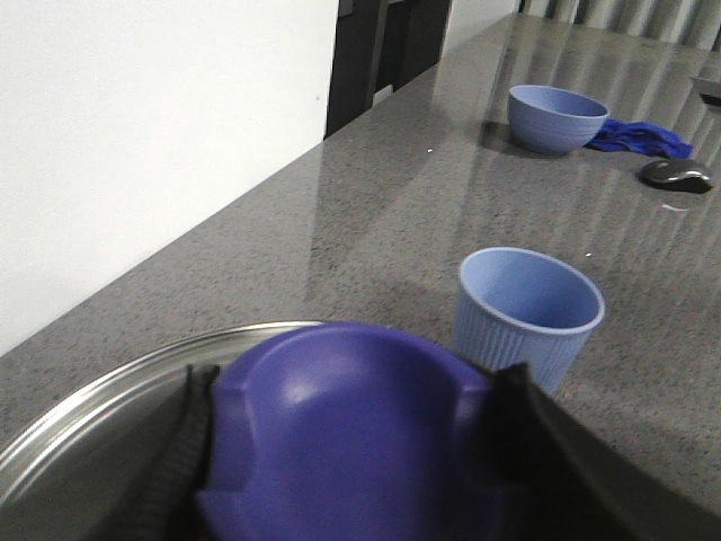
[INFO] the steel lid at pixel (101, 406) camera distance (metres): 0.21
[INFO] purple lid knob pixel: (337, 440)
